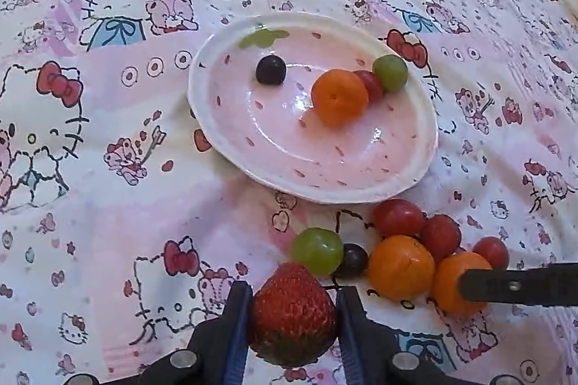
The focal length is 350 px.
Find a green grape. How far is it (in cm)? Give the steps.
Location: (317, 248)
Opposite edges: (298, 235), (339, 264)
Apparent size = √((339 − 298)² + (264 − 235)²) = 50 px
Real size ≈ 3.0 cm
Distance from the camera = focal length × real size ÷ apparent size = 350 × 3.0 ÷ 50 = 21.0 cm
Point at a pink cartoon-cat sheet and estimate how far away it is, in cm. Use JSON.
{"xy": [69, 222], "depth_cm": 17.5}
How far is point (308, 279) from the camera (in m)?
0.12
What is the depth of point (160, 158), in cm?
22.2
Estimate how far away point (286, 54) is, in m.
0.29
